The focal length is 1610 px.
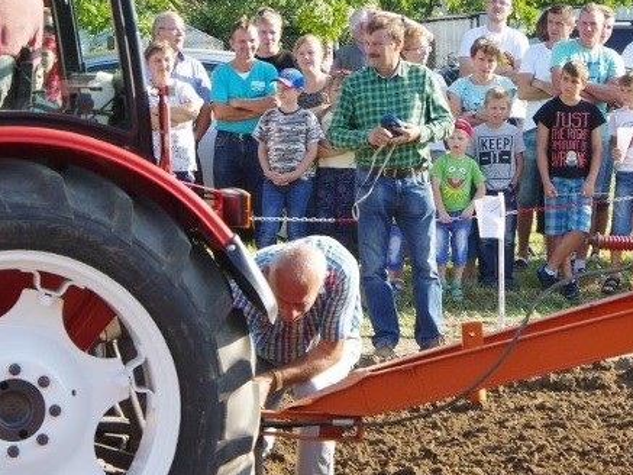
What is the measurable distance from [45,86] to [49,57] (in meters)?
0.09

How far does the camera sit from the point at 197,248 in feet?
14.5

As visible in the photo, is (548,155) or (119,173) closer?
(119,173)

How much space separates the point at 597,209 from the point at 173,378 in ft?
24.1

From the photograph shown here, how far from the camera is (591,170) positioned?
1067 cm

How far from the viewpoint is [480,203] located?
9051 millimetres

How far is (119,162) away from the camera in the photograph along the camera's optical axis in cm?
420

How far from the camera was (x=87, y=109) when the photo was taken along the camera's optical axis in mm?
4417

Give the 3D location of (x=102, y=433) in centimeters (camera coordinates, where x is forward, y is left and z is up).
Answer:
(493, 65, -60)

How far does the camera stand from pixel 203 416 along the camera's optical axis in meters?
4.23

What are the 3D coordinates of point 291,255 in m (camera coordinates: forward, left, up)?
(5.36, 0.08, -0.06)

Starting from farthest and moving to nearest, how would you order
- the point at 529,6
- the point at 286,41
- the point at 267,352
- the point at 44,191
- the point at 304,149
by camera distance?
the point at 286,41 > the point at 529,6 > the point at 304,149 > the point at 267,352 > the point at 44,191

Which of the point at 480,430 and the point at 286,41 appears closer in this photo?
the point at 480,430

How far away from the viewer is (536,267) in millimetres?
11565

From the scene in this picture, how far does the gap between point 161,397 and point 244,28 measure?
6552mm

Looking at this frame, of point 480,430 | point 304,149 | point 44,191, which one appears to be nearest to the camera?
point 44,191

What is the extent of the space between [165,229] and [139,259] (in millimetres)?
144

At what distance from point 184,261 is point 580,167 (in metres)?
6.84

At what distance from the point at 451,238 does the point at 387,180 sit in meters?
1.94

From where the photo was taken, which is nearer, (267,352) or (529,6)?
(267,352)

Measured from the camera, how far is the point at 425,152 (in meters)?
8.79

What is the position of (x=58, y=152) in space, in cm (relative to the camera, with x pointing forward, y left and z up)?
(426, 68, 22)

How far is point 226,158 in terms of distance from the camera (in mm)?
10692
